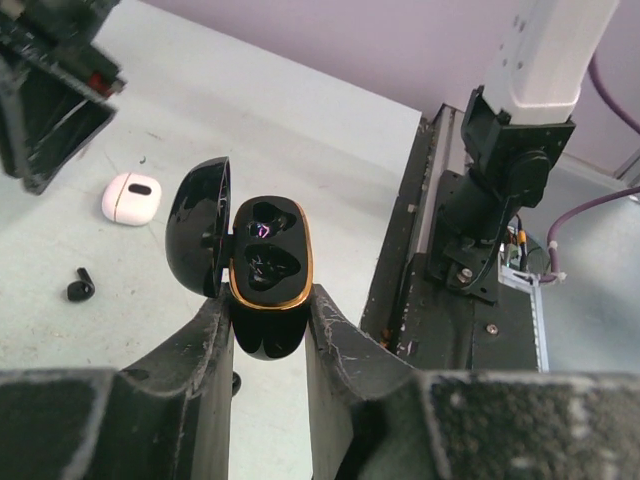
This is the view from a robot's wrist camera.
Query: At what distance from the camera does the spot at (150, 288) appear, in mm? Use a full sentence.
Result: The spot at (150, 288) has a depth from the camera of 317 millimetres.
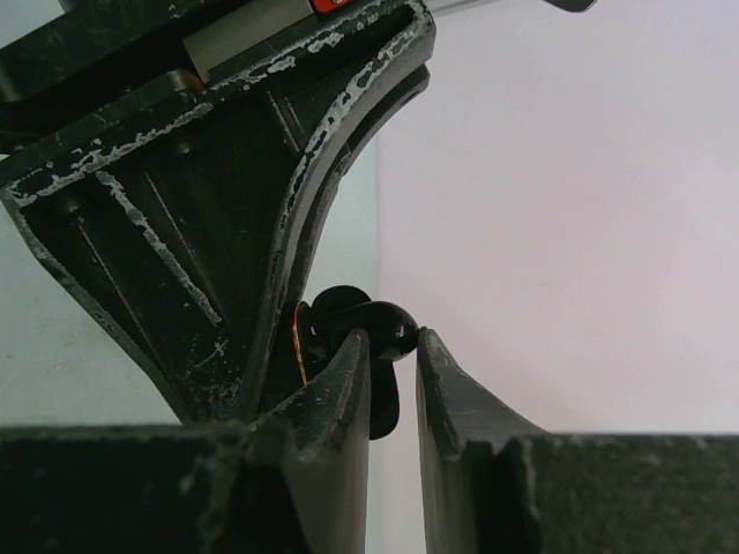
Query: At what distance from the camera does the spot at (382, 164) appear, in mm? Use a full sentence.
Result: The spot at (382, 164) has a depth from the camera of 862 millimetres.
